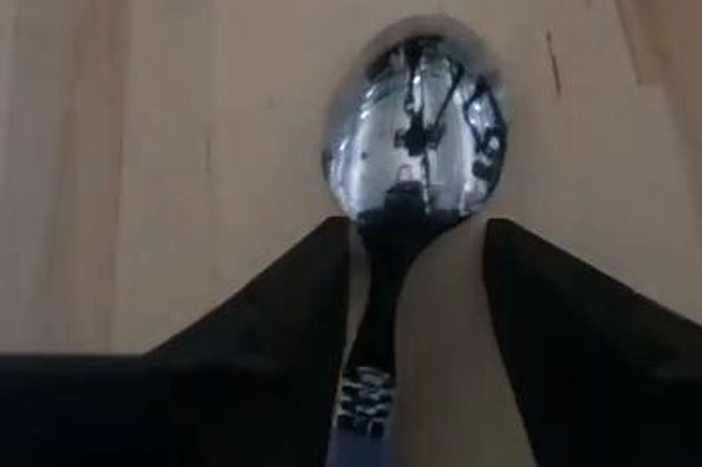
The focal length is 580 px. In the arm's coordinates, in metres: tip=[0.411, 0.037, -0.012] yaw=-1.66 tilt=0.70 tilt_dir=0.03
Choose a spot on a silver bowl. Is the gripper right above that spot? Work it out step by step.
Silver bowl: pixel (416, 145)
Where the gripper would land: (428, 251)
Error right in the image ≈ -0.001 m
Error up in the image ≈ 0.014 m
Image right, in the arm's axes = (cos(yaw), sin(yaw)) = (cos(-1.66), sin(-1.66)) = (-0.089, -0.996)
Image up, in the arm's axes = (-sin(yaw), cos(yaw)) = (0.996, -0.089)
Move = error right × image right + error up × image up = -0.001 × (-0.089, -0.996) + 0.014 × (0.996, -0.089) = (0.014, 0.000) m
New position = tip + move = (0.411, 0.037) + (0.014, 0.000) = (0.425, 0.037) m
Length of the move = √(0.014² + 0.000²) = 0.014 m
Lined up (within 0.02 m)? 0.014 < 0.02, so yes
